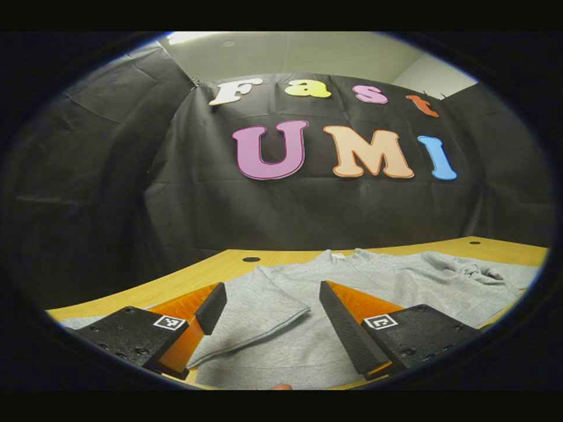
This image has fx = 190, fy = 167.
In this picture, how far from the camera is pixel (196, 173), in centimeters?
68 centimeters.
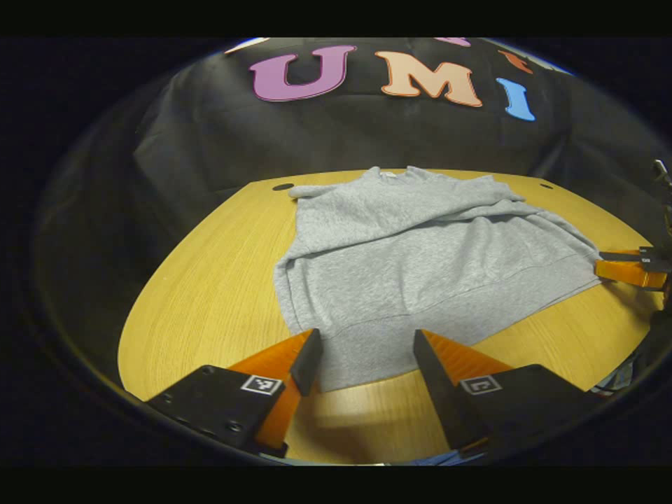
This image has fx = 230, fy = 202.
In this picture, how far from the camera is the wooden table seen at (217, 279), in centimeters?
24 centimeters.
